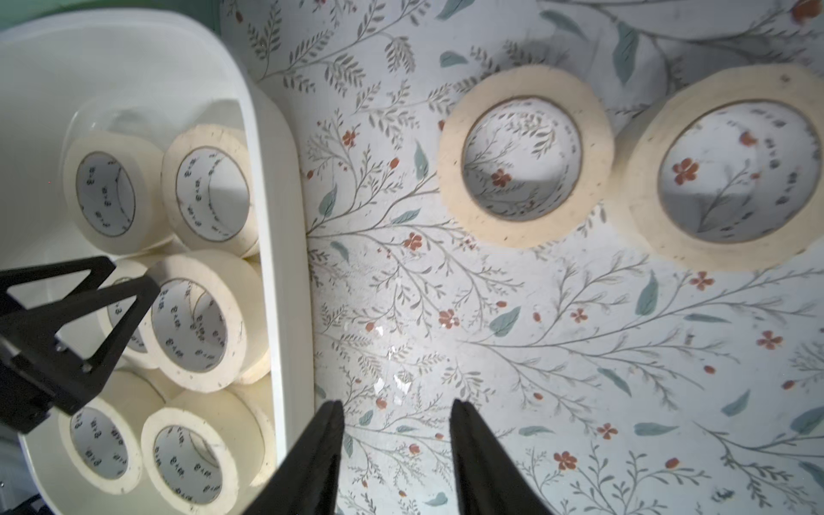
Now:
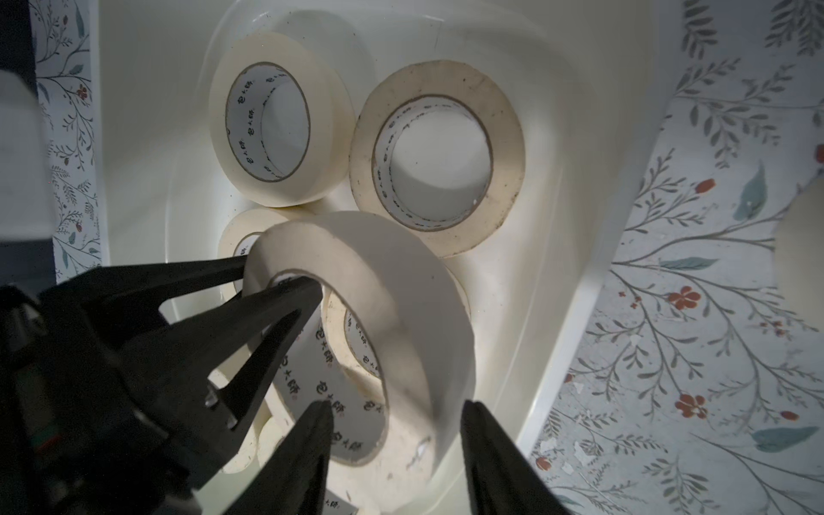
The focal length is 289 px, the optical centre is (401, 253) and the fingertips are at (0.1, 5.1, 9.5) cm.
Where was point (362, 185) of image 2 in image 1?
[177, 221]
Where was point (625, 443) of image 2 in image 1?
[423, 363]
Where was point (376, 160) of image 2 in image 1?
[182, 201]
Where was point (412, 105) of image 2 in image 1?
[191, 158]
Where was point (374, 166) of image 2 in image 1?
[181, 205]
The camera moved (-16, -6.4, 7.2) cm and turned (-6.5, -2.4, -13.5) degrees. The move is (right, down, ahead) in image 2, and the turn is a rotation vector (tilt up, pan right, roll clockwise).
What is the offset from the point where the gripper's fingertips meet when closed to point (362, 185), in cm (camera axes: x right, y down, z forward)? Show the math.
Match in image 1: (177, 221)
Lens distortion: small
Corrected for the turn = (177, 221) rotated by (6.5, 2.4, 13.5) degrees = (207, 139)
Parallax in x = 207 − 362 = -155 px
Pixels from centre = 207 − 401 = -194 px
Depth = (focal length × move right − pixels from centre × move ahead) ÷ parallax = (289 × (-16) − (-194) × 7.2) ÷ (-155) = (-4624 − (-1396.8)) ÷ (-155) = -3227.2 ÷ (-155) = 20.8 cm
Right of the camera ≈ -2.7 cm
Down from the camera ≈ -4.5 cm
Offset = (right, down, depth) − fingertips = (-2.7, -4.5, 20.8) − (0.1, 5.1, 9.5) = (-2.8, -9.6, 11.3) cm
If I closed now, would that point be between the fingertips? no
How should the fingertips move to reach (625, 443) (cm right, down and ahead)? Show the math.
Match in image 1: (423, 363)
Lens distortion: small
Corrected for the turn = (423, 363) rotated by (6.5, 2.4, 13.5) degrees = (412, 331)
Parallax in x = 412 − 625 = -213 px
Pixels from centre = 412 − 401 = 11 px
Depth = (focal length × move right − pixels from centre × move ahead) ÷ parallax = (289 × (-16) − 11 × 7.2) ÷ (-213) = (-4624 − 79.2) ÷ (-213) = -4703.2 ÷ (-213) = 22.1 cm
Right of the camera ≈ 17.3 cm
Down from the camera ≈ 13.6 cm
Offset = (right, down, depth) − fingertips = (17.3, 13.6, 22.1) − (0.1, 5.1, 9.5) = (17.2, 8.5, 12.6) cm
If I closed now, would that point be between the fingertips? no
